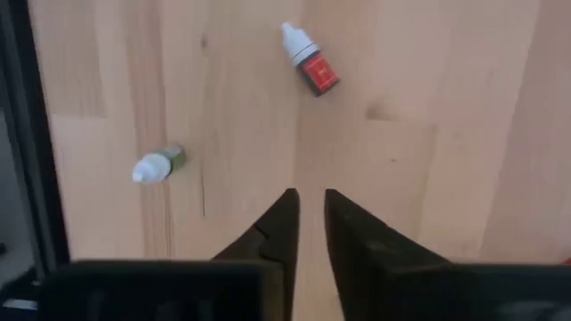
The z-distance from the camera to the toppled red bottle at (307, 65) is 6.9 inches.
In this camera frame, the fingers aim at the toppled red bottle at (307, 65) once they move up.
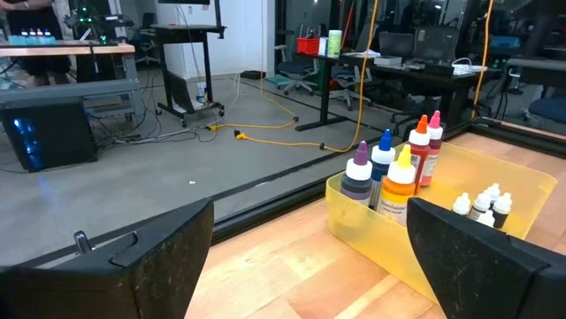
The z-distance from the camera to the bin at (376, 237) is 11.7 inches.
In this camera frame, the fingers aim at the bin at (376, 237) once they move down.
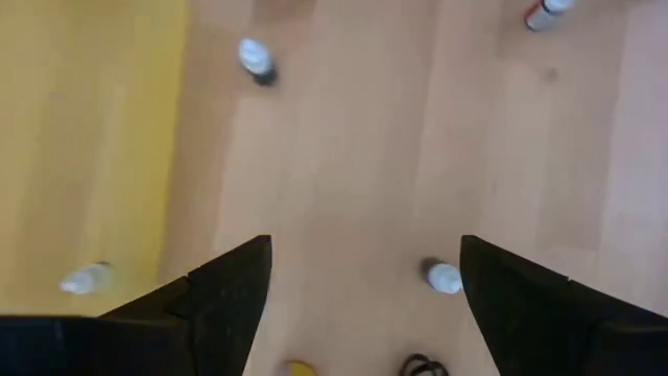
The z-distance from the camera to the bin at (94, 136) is 10.0 inches.
